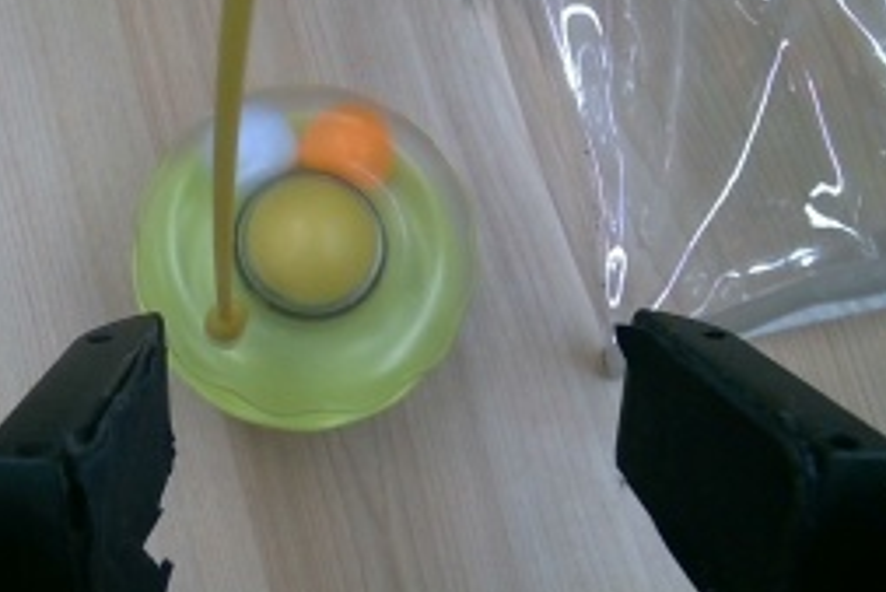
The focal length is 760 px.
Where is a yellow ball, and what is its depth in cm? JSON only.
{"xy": [309, 222], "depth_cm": 18.0}
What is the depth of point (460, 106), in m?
0.25
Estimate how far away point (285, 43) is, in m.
0.25
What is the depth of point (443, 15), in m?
0.26
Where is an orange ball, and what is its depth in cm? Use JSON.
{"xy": [344, 148], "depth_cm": 19.0}
